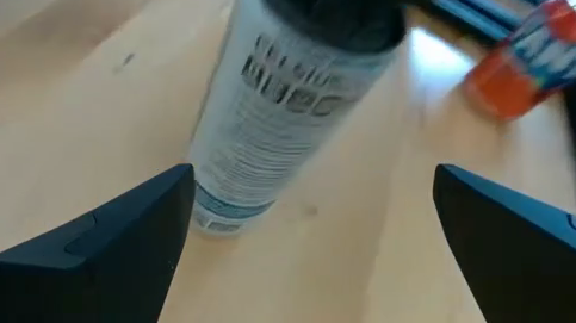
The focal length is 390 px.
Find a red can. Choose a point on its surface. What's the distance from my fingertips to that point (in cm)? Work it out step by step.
Where the fingertips would meet: at (312, 180), depth ≈ 11.0 cm
Red can: at (565, 38), depth ≈ 30.1 cm
Ahead = object depth - fingertip depth = 30.1 - 11.0 = 19.1 cm
Right of the fingertips ≈ 21.8 cm
Down from the fingertips ≈ -7.7 cm
Straight-line distance = √(ahead² + right² + down²) = √(19.1² + 21.8² + (-7.7)²) = 30.0 cm
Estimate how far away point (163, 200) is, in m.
0.09
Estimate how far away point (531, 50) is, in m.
0.32
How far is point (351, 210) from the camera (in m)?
0.26
